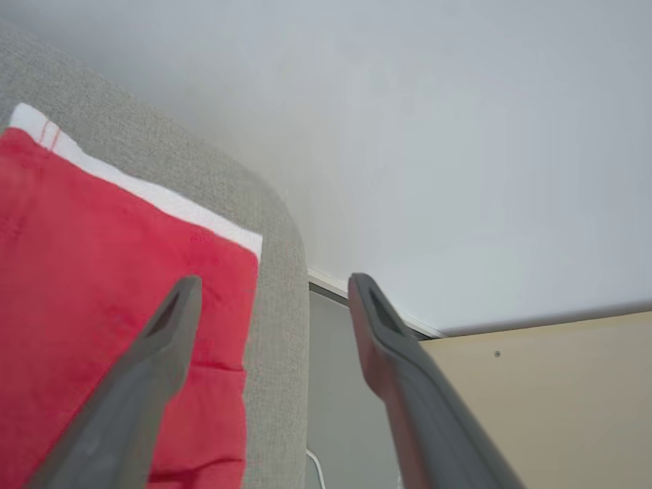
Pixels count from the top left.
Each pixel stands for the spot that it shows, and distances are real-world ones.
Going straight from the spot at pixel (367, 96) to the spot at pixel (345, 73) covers 0.037 meters.
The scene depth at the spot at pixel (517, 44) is 0.327 meters.
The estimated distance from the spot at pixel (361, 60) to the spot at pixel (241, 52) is 0.109 meters.
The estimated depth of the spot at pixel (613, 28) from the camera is 0.310 meters.
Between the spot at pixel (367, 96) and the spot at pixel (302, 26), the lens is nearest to the spot at pixel (302, 26).
